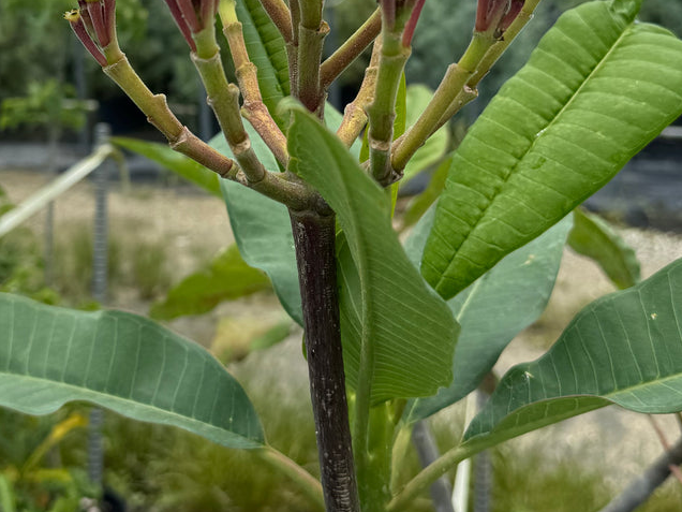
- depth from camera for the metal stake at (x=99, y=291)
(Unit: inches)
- The depth is 67.6 inches.
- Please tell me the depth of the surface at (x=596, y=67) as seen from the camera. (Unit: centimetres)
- Looks like 52.2 centimetres.
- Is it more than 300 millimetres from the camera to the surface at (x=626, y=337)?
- Yes
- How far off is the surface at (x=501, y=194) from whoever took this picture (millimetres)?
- Somewhere near 512 millimetres.
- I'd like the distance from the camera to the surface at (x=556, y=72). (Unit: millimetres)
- 525 millimetres from the camera.
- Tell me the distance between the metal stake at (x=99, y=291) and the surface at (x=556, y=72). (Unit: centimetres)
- Just about 127.3 centimetres.
